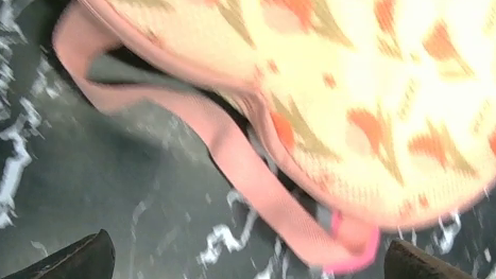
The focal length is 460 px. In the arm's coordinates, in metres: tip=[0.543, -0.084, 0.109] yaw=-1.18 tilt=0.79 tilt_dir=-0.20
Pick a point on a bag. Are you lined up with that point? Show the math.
Bag: at (348, 27)
Spot straight below the gripper: (159, 184)
Gap right in the image: about 0.076 m
Gap up in the image: about 0.074 m
Image right, in the arm's axes = (cos(yaw), sin(yaw)) = (cos(-1.18), sin(-1.18)) = (0.381, -0.925)
Image up, in the arm's axes = (-sin(yaw), cos(yaw)) = (0.925, 0.381)
Move = gap right * image right + gap up * image up = 0.076 * (0.381, -0.925) + 0.074 * (0.925, 0.381) = (0.097, -0.042) m
Goal = tip + move = (0.543, -0.084) + (0.097, -0.042) = (0.640, -0.126) m
Distance to move = sqrt(0.097^2 + (-0.042)^2) = 0.106 m
Lined up (within 0.02 m)? 0.106 >= 0.02, so no
